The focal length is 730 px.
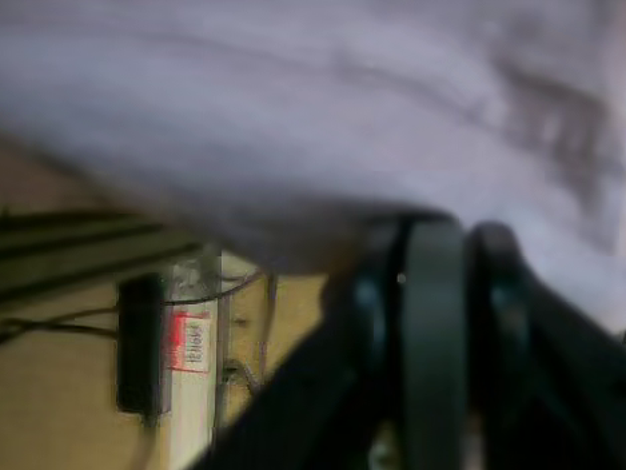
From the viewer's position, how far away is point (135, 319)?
1000 mm

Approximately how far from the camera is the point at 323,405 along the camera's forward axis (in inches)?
3.12

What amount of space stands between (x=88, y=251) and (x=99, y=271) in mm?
26

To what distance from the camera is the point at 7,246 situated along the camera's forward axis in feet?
1.85

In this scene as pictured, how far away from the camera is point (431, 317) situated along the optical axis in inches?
3.60

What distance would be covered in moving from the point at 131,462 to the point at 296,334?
322 mm

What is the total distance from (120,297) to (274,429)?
3.139 feet

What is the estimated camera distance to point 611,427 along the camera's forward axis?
6.8cm

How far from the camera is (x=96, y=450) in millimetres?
1109

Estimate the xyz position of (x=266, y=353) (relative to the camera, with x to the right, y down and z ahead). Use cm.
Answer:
(-5.8, 16.1, 101.2)

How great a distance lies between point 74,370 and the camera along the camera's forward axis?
1111mm

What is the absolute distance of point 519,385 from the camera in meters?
0.09

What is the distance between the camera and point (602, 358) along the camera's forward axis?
0.263ft

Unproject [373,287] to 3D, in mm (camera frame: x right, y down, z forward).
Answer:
(8, 7, 95)

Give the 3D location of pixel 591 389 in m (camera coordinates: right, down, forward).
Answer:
(0.030, 0.017, 0.075)
